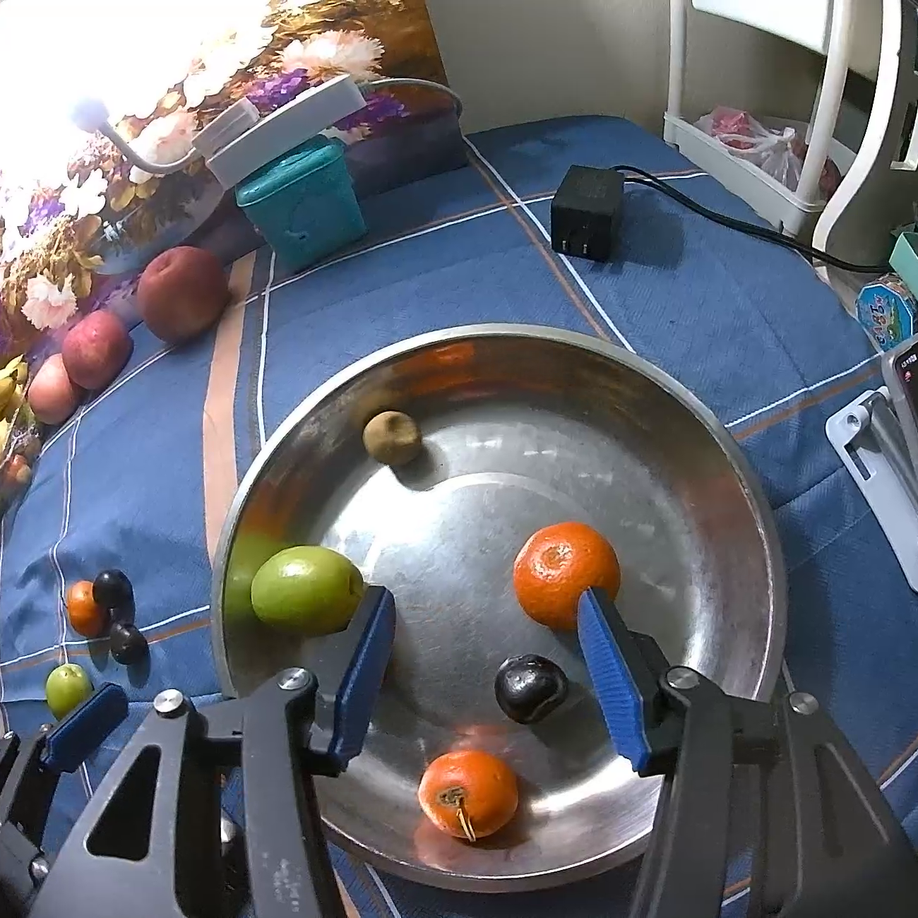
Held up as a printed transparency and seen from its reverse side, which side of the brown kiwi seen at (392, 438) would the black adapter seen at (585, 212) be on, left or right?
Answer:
Left
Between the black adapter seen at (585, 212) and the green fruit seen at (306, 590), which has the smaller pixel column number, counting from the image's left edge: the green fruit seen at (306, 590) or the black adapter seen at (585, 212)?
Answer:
The green fruit
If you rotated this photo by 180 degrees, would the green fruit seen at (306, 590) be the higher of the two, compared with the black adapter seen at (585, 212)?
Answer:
Yes
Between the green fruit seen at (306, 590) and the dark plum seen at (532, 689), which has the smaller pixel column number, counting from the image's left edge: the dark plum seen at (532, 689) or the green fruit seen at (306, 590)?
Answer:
The green fruit
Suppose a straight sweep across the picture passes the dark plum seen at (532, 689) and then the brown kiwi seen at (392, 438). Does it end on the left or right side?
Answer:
Left
